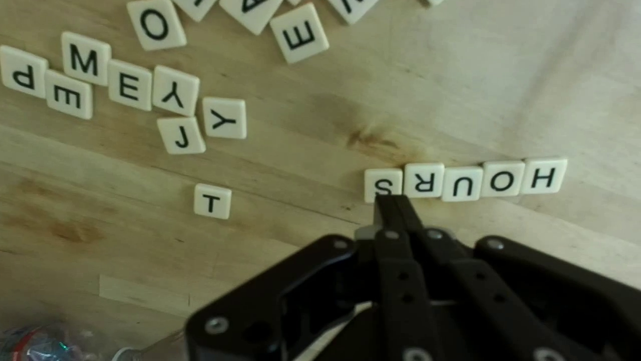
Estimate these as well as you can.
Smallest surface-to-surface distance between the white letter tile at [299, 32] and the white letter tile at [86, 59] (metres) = 0.070
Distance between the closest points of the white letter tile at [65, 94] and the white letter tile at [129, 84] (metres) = 0.008
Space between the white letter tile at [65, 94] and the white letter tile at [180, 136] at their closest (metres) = 0.030
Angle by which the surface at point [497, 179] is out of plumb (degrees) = 86
